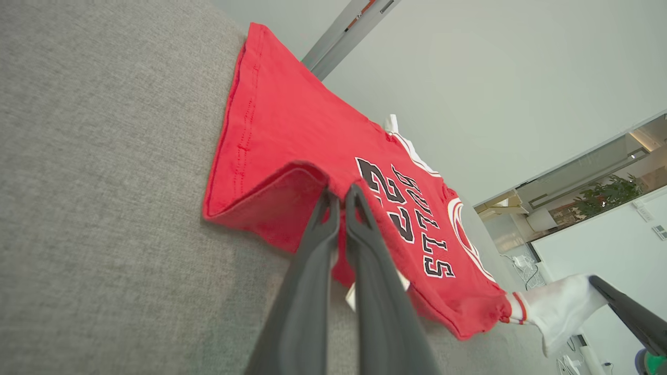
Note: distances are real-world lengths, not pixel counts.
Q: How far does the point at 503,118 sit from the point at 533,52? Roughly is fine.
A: 22 centimetres.
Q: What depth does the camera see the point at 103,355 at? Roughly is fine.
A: 9 centimetres.
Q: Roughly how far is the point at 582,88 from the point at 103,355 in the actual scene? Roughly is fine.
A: 114 centimetres.
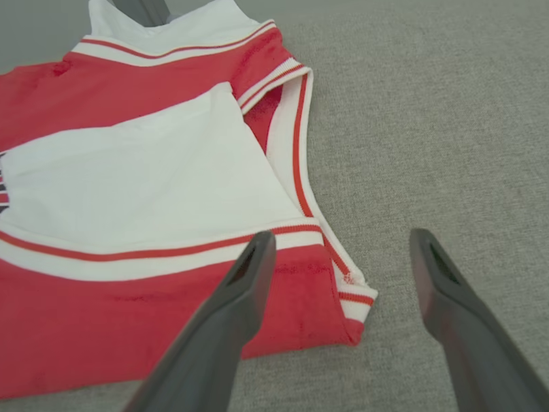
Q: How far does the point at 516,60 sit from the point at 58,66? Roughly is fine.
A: 33 centimetres.
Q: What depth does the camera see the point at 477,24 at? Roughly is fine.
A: 24 centimetres.
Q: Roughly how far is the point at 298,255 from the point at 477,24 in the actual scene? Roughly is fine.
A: 23 centimetres.
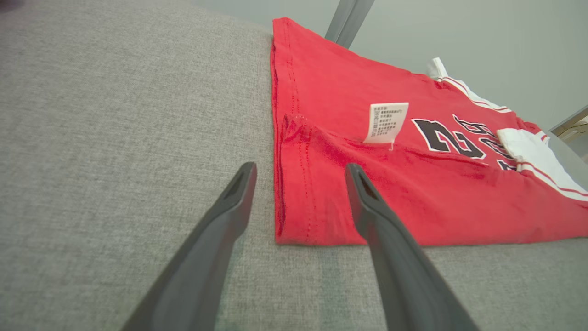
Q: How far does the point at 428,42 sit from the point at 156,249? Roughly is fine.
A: 74 centimetres.
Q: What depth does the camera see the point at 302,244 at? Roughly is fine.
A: 12 centimetres.
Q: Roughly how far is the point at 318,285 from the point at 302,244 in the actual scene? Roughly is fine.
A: 2 centimetres.
